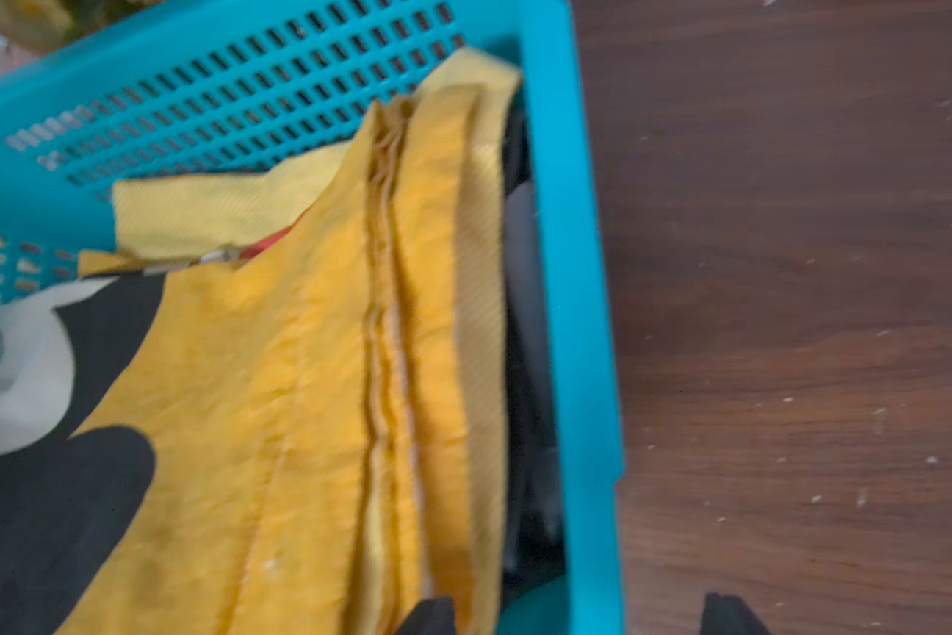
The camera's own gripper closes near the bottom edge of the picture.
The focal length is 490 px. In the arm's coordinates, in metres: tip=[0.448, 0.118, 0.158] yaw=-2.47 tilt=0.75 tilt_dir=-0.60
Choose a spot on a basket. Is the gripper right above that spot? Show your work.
Basket: at (238, 76)
Going straight down, the gripper lands at: (581, 593)
Offset right in the picture: about -0.156 m
Offset up in the picture: about 0.188 m
Picture right, in the arm's axes = (cos(yaw), sin(yaw)) = (cos(-2.47), sin(-2.47)) = (-0.783, -0.622)
Picture up, in the arm's axes = (-sin(yaw), cos(yaw)) = (0.622, -0.783)
Move = offset right * picture right + offset up * picture up = -0.156 * (-0.783, -0.622) + 0.188 * (0.622, -0.783) = (0.239, -0.050) m
New position = tip + move = (0.448, 0.118) + (0.239, -0.050) = (0.687, 0.068) m
Length of the move = sqrt(0.239^2 + (-0.050)^2) = 0.244 m
Lined up (within 0.02 m)? 0.244 >= 0.02, so no
